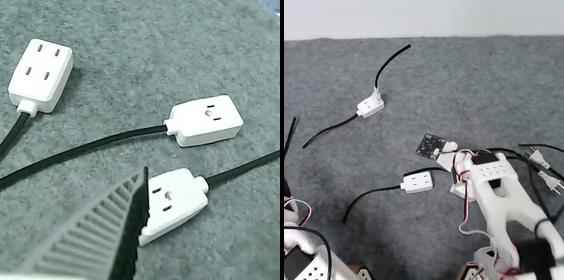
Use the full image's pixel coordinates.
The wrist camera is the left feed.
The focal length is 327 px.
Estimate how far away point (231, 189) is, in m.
0.23
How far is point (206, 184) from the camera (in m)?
0.21
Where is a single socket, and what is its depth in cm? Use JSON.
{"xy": [171, 198], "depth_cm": 18.9}
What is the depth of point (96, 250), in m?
0.08
